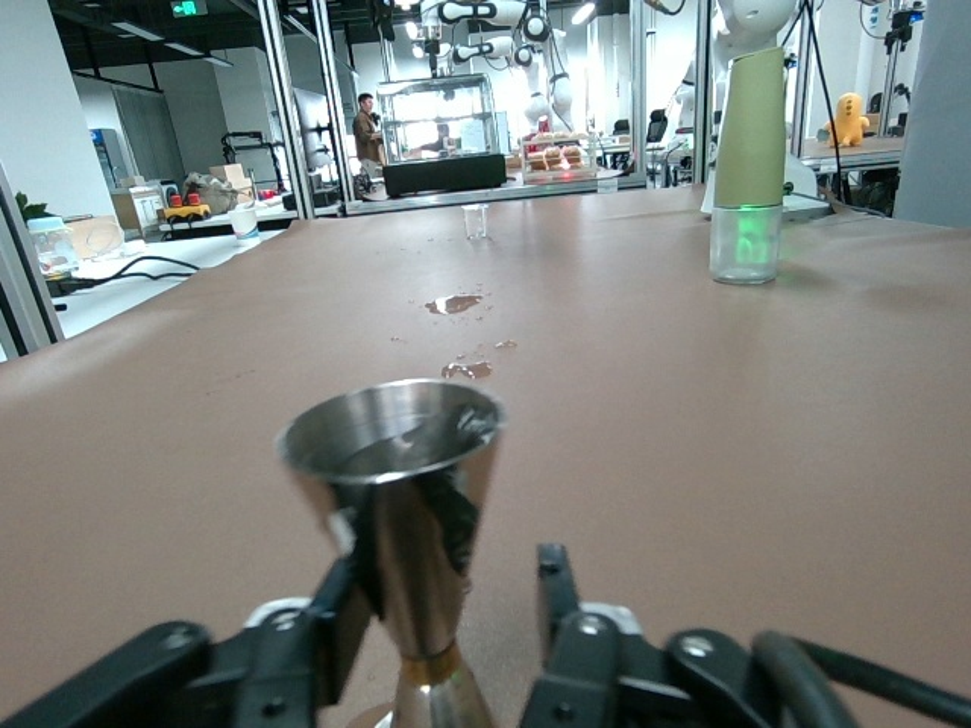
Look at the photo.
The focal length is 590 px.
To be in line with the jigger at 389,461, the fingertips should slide 0.013 meters to the left.
